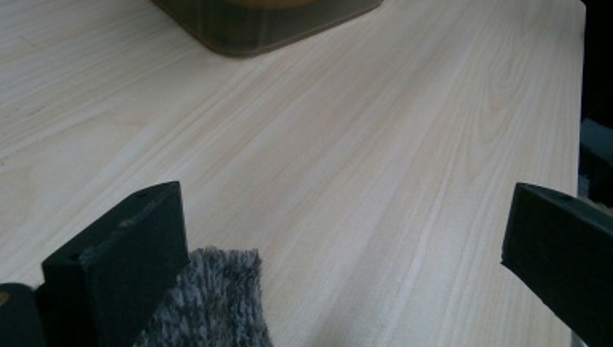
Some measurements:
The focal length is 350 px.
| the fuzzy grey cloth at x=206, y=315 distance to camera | 11 cm. |
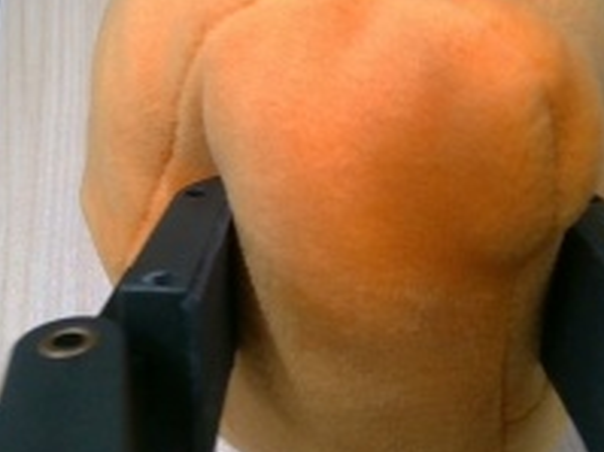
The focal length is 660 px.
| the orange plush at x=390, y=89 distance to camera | 7 cm. |
